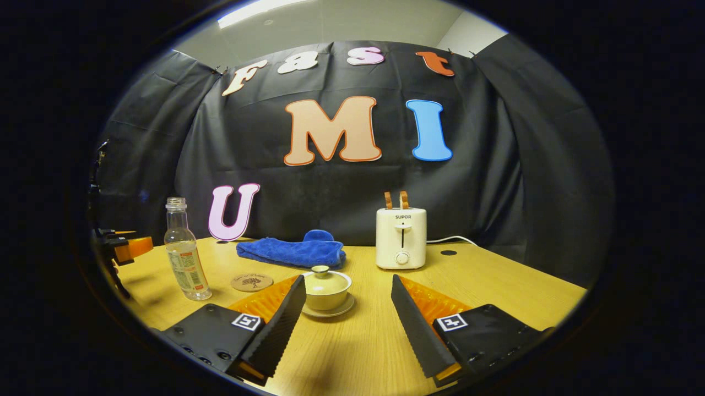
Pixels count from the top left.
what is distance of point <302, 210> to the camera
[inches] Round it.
27 in
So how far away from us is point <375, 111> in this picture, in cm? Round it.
62 cm
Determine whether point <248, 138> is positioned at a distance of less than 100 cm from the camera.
yes
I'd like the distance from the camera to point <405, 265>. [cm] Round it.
40 cm
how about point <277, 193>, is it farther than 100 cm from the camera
no
